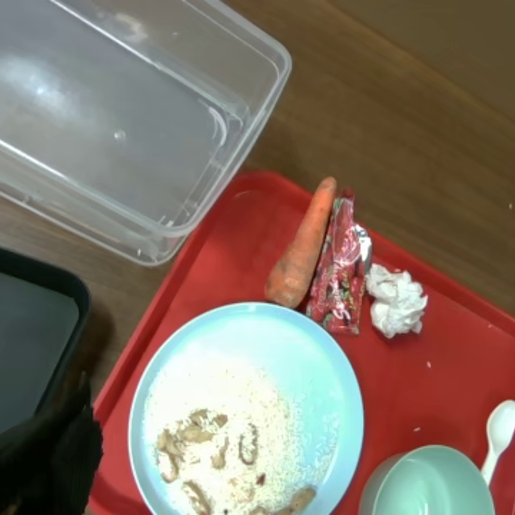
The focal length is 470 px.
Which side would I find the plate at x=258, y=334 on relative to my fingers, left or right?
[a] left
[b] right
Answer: [a] left
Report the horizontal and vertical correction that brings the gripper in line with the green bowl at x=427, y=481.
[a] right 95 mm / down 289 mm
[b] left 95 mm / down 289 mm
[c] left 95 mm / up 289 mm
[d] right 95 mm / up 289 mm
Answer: [a] right 95 mm / down 289 mm
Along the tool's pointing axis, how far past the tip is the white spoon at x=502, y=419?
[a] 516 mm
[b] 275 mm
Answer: [b] 275 mm
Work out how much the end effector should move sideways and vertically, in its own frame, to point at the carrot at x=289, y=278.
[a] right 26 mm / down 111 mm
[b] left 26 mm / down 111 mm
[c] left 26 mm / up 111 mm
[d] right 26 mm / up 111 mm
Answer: [b] left 26 mm / down 111 mm
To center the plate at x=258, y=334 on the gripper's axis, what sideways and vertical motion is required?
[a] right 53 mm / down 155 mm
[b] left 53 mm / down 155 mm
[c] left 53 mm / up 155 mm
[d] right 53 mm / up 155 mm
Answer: [b] left 53 mm / down 155 mm
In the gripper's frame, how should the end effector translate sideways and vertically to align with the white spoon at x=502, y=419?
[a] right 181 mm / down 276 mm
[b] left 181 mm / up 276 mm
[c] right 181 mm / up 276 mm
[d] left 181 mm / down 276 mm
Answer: [a] right 181 mm / down 276 mm
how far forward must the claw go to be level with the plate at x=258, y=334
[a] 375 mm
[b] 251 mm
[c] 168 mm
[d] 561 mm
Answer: [b] 251 mm
